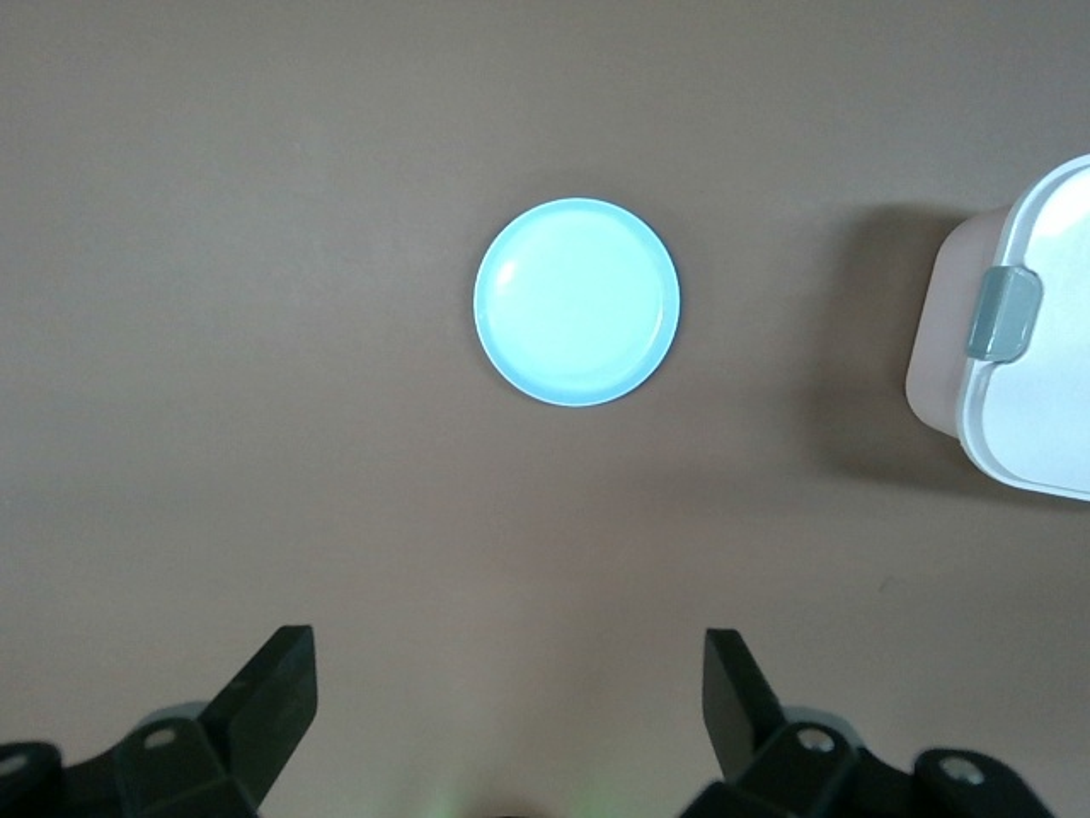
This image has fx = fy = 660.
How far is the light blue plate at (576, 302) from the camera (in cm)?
59.3
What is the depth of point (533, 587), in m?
0.662
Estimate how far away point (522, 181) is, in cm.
59.8
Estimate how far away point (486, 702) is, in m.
0.684
